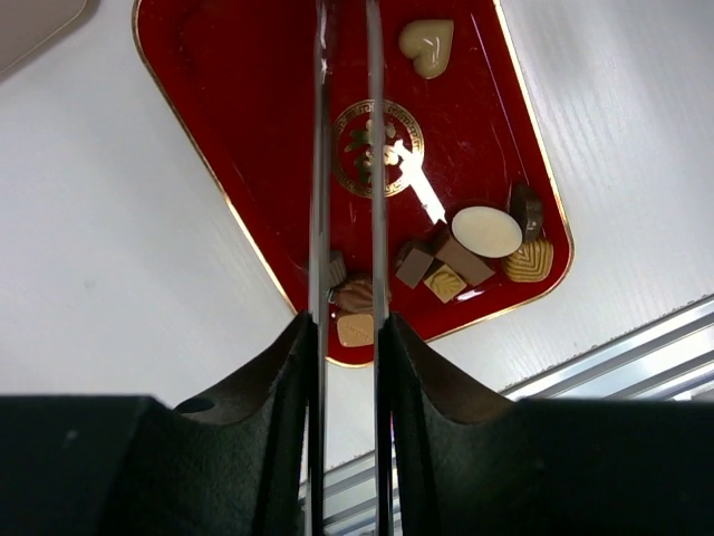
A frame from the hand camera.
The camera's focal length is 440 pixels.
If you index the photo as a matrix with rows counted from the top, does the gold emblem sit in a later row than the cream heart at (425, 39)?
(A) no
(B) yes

B

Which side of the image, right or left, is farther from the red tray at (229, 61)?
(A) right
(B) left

A

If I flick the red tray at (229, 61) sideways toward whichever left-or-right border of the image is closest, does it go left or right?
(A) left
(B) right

A

